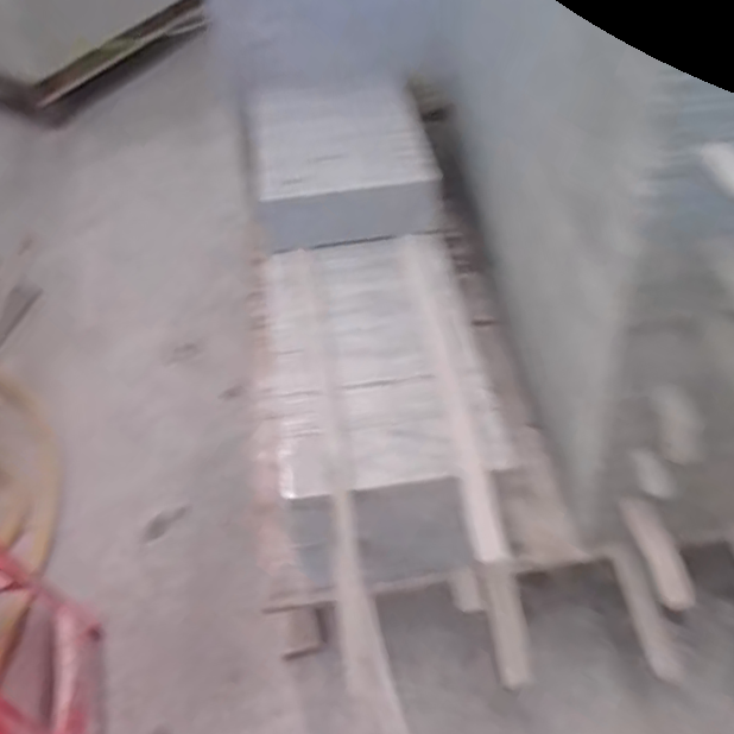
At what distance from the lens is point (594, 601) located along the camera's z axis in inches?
51.94

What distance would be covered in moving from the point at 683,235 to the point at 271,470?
705mm

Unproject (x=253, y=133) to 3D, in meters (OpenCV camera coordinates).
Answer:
(-0.230, -0.474, 1.510)

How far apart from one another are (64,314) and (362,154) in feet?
3.687

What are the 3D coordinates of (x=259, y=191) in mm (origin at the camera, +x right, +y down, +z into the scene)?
(-192, -314, 1330)

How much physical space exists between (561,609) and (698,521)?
286 millimetres

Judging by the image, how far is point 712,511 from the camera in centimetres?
124.4

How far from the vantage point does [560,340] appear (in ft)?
3.566

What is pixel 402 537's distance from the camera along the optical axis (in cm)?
106.8

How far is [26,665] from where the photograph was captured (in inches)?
52.58

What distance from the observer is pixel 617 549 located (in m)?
1.076

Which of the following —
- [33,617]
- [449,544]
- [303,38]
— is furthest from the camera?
[303,38]

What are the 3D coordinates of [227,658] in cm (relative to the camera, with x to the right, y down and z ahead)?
(-24.4, 50.9, 129.8)

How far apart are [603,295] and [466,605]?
48.6 centimetres

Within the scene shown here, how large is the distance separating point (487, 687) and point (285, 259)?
0.844 m

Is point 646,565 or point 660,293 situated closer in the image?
point 660,293

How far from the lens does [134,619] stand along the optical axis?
4.643 feet

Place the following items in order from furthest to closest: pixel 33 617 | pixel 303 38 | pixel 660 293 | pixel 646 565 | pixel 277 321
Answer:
pixel 303 38
pixel 33 617
pixel 277 321
pixel 646 565
pixel 660 293

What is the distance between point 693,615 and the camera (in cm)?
128.5

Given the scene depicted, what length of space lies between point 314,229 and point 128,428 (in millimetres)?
676

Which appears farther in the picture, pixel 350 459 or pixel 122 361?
pixel 122 361

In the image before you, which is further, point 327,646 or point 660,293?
point 327,646

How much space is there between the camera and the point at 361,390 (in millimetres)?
1107
